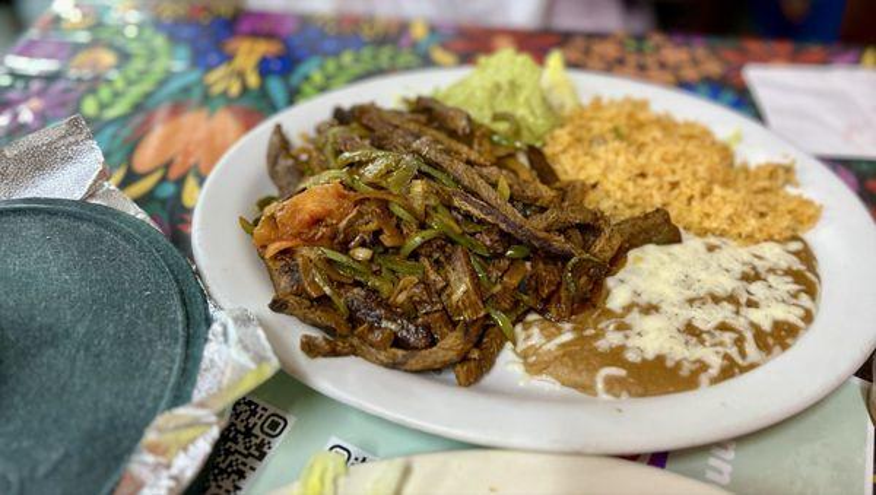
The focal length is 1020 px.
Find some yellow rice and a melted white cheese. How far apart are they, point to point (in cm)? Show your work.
Yellow rice: at (676, 173), depth: about 46.1 cm
Melted white cheese: at (691, 302), depth: about 39.7 cm
Offset across the image: about 5.6 cm
Depth offset = 46.1 - 39.7 = 6.4 cm
Straight-line distance = sqrt(offset across the image^2 + depth offset^2) = sqrt(5.6^2 + 6.4^2) = 8.5 cm
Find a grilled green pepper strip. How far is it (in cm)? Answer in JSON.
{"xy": [359, 272], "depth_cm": 39.5}
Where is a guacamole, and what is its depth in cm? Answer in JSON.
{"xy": [514, 94], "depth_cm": 51.1}
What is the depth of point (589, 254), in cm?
40.7
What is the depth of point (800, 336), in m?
0.39
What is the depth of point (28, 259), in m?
0.36
